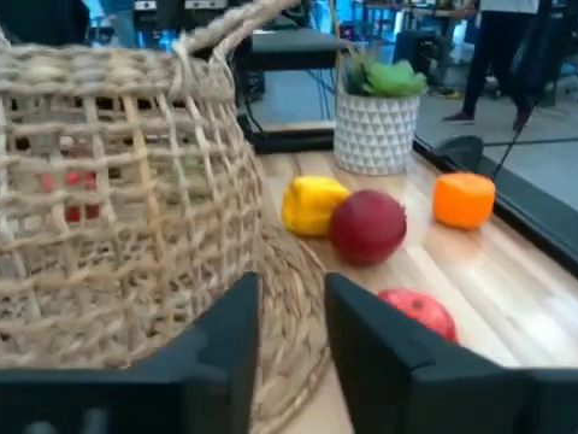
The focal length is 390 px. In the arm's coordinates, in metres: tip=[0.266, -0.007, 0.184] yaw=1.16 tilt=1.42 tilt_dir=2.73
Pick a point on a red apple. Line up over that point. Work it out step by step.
Red apple: pixel (367, 222)
Going straight down, the gripper lands: below the picture
Error right in the picture ≈ 0.098 m
Error up in the picture ≈ 0.265 m
Picture right, in the arm's axes = (cos(yaw), sin(yaw)) = (cos(1.16), sin(1.16)) = (0.399, 0.917)
Picture up, in the arm's axes = (-sin(yaw), cos(yaw)) = (-0.917, 0.399)
Move = error right × picture right + error up × picture up = 0.098 × (0.399, 0.917) + 0.265 × (-0.917, 0.399) = (-0.204, 0.196) m
Goal = tip + move = (0.266, -0.007) + (-0.204, 0.196) = (0.062, 0.189) m
Distance to move = √((-0.204)² + 0.196²) = 0.283 m
Lined up to begin with (within 0.02 m)? 0.283 ≥ 0.02, so no
